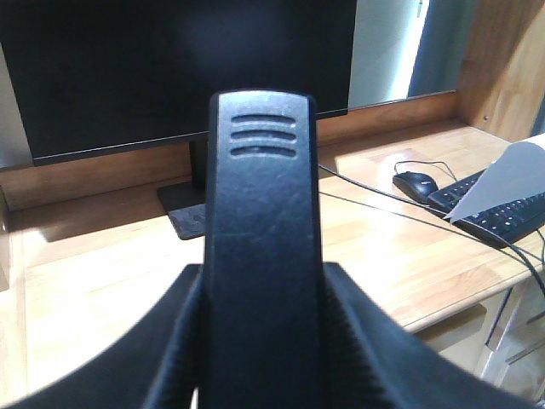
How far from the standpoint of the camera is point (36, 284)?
59.7 centimetres

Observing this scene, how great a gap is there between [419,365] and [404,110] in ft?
3.680

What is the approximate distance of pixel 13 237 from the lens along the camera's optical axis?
0.692 m

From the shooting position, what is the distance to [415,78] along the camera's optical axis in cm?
172.9

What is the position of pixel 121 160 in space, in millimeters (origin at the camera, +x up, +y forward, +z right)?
(47, 812, -271)

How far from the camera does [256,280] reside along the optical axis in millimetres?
102

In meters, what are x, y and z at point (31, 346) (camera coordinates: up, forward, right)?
(-0.194, 0.504, -0.276)

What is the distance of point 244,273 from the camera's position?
0.336 feet

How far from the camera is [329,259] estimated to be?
0.652 metres

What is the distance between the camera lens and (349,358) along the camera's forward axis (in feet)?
0.273

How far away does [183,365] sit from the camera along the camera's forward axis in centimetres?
8.4

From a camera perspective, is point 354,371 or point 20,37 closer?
point 354,371

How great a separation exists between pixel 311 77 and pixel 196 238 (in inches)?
13.15

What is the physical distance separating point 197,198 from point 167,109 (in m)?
0.213

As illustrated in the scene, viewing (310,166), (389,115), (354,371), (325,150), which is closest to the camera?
(354,371)

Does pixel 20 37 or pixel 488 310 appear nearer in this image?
pixel 20 37

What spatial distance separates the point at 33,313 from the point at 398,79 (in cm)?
159.9

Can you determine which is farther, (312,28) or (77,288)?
(312,28)

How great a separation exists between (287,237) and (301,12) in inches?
24.62

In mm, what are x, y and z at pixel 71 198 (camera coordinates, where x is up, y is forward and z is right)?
(-25, 798, -361)

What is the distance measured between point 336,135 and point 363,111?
9.2cm

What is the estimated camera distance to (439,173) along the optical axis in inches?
35.97

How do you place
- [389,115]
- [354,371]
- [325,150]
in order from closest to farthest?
[354,371] < [325,150] < [389,115]
